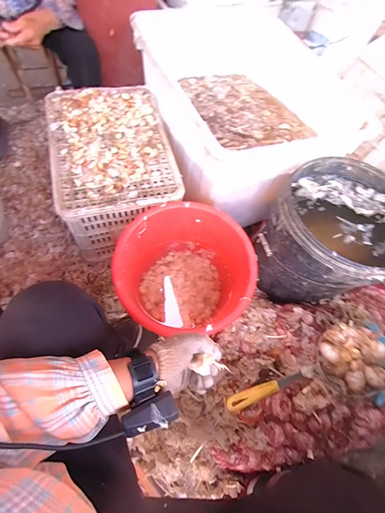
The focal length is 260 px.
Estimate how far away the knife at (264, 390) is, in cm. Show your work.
Edges: (226, 408), (299, 371)
Real span parallel to the image plane ≈ 18.2 cm
Span in pixels = √((299 - 226)² + (408 - 371)²) = 82 px
Depth = focal length · real span / span in pixels = 260 · 18.2 / 82 = 57.7 cm
